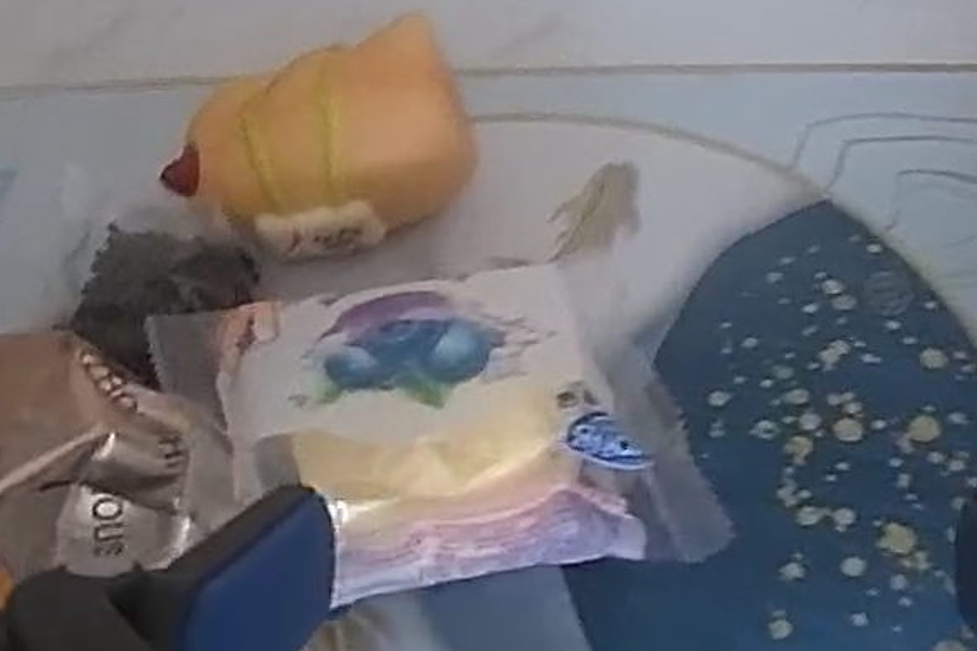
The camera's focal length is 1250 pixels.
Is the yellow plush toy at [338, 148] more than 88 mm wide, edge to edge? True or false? false
